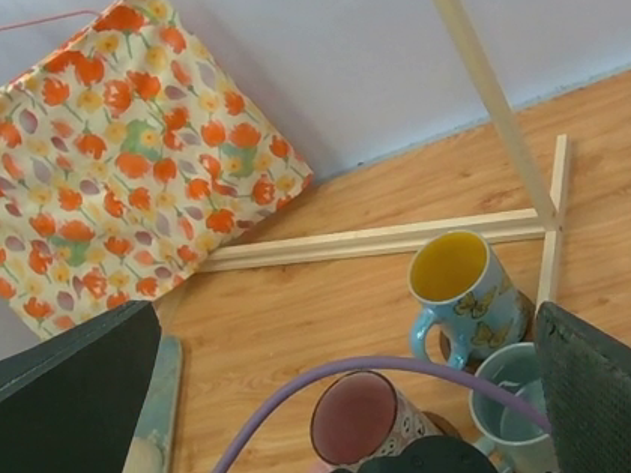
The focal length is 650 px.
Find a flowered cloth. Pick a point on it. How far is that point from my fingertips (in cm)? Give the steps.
Where the fingertips would meet: pixel (338, 314), depth ≈ 14.9 cm
Flowered cloth: pixel (93, 158), depth ≈ 82.6 cm
Forward = object depth - fingertip depth = 82.6 - 14.9 = 67.7 cm
Right of the fingertips ≈ -34.0 cm
Down from the fingertips ≈ -11.1 cm
Straight-line distance = √(forward² + right² + down²) = √(67.7² + (-34.0)² + (-11.1)²) = 76.6 cm
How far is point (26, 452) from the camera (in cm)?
9.3
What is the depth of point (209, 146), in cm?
87.6
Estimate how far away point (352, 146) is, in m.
0.993
